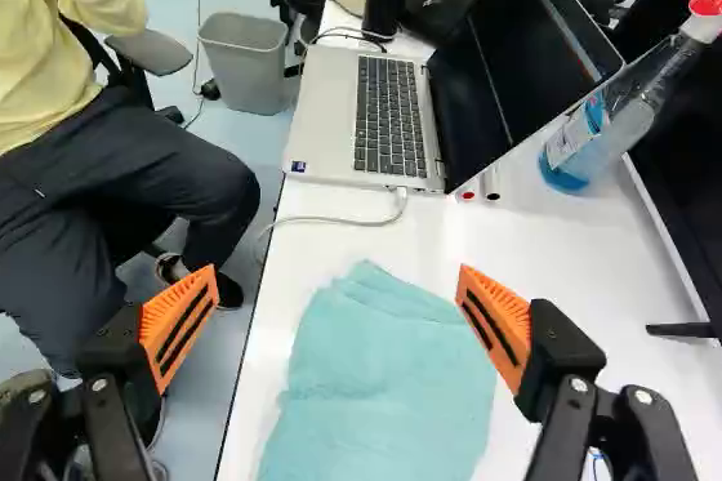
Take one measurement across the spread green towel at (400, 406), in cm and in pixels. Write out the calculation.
Physical size ≈ 18.0 cm
Edge pixels: (288, 375), (488, 432)
Size in pixels = √((488 − 288)² + (432 − 375)²) = 208 px
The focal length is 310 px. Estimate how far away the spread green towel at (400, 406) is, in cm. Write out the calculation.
Depth = focal length × physical size ÷ size in pixels = 310 × 18.0 ÷ 208 = 26.8 cm
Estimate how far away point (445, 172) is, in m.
0.44
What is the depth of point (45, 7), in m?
0.51
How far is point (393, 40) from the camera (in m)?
0.62
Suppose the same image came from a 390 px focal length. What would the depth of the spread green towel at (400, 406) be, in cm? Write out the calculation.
Depth = focal length × physical size ÷ size in pixels = 390 × 18.0 ÷ 208 = 33.8 cm
